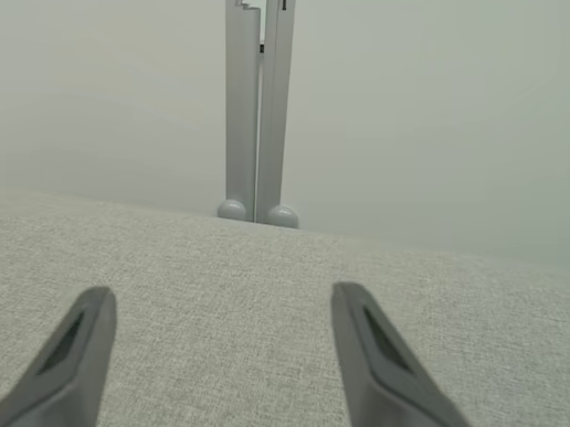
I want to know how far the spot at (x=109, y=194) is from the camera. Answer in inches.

29.2 inches

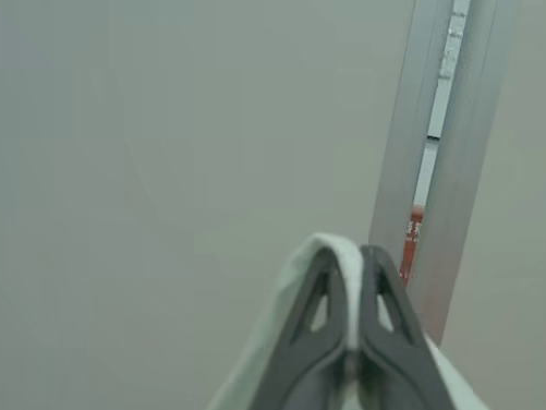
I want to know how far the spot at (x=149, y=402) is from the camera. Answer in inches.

17.0 inches

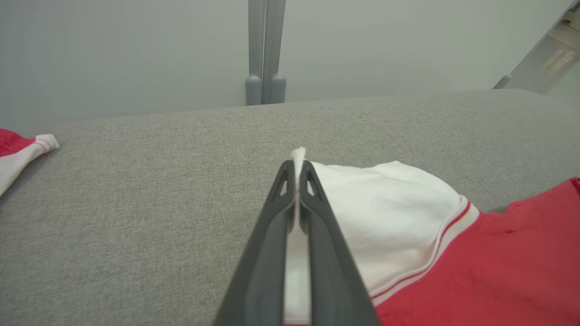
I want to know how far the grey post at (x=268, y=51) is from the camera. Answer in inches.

20.2 inches

